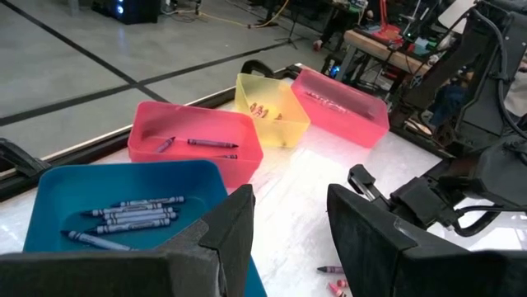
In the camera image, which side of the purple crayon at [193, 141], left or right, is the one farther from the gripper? left
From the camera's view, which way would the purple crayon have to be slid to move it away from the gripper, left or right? left
